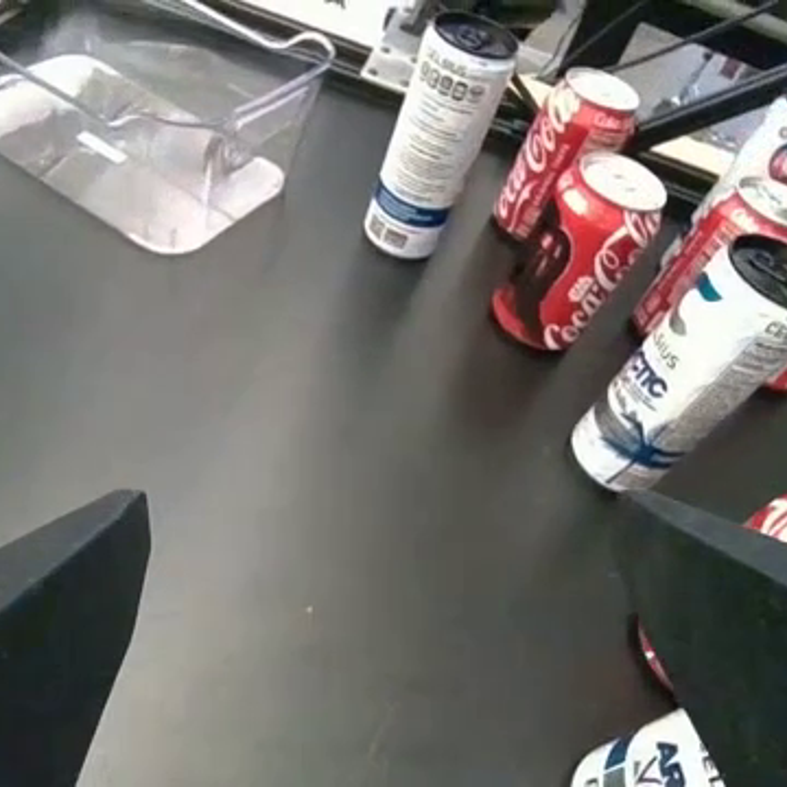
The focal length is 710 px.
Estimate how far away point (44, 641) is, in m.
0.076
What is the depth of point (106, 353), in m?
0.411
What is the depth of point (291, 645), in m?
0.328
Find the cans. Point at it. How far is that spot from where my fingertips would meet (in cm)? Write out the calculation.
Where the fingertips would meet: at (395, 523), depth ≈ 11.0 cm
Cans: at (698, 348), depth ≈ 34.6 cm
Ahead = object depth - fingertip depth = 34.6 - 11.0 = 23.6 cm
Right of the fingertips ≈ 17.1 cm
Down from the fingertips ≈ -4.4 cm
Distance = sqrt(ahead^2 + right^2 + down^2) = sqrt(23.6^2 + 17.1^2 + (-4.4)^2) = 29.5 cm
